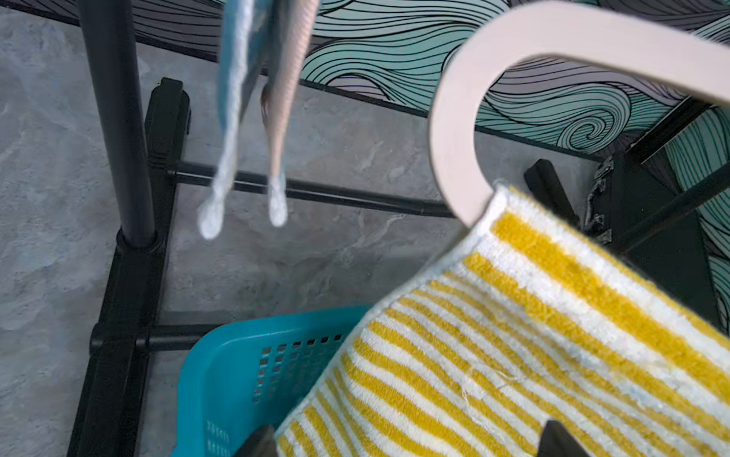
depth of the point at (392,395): 18.5 cm
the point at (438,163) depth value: 12.5 cm
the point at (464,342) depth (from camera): 16.5 cm
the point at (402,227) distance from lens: 50.5 cm
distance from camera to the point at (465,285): 14.3 cm
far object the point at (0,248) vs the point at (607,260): the point at (0,248)
